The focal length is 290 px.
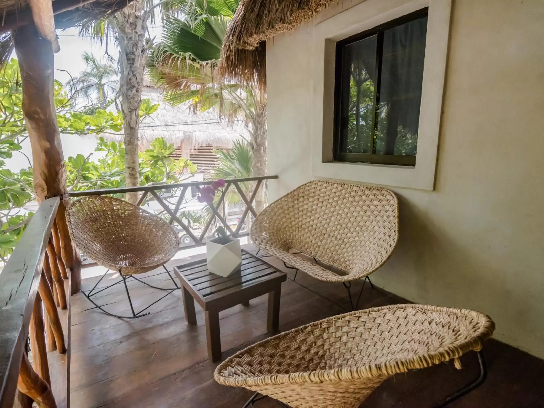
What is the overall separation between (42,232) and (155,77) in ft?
9.73

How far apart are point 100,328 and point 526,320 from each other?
98.4 inches

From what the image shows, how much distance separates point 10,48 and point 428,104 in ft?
8.77

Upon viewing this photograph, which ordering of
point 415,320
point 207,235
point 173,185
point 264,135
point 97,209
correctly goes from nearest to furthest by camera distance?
point 415,320, point 97,209, point 173,185, point 264,135, point 207,235

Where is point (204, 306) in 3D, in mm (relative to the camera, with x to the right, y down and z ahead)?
(-336, 512, 1450)

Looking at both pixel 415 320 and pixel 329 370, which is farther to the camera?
pixel 415 320

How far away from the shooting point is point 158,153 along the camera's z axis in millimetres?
4678

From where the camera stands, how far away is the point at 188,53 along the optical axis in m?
3.21

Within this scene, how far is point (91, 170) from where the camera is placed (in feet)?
14.4

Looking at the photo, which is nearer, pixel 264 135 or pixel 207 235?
pixel 264 135

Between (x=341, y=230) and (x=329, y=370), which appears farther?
(x=341, y=230)

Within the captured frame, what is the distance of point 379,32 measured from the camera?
2144mm

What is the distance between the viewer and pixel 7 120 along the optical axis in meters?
3.17

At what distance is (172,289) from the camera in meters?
2.35

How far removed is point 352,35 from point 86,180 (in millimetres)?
3881

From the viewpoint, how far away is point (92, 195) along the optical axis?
2.25 m

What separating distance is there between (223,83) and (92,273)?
4878mm

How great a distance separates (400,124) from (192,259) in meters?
2.33

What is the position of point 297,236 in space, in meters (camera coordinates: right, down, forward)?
(0.23, 0.28, 2.52)

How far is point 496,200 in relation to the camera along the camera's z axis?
5.18 feet

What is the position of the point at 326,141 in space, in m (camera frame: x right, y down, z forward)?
(0.49, -0.56, 2.60)

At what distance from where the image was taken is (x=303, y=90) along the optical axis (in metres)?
2.75

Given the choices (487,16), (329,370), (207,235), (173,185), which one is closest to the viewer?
(329,370)
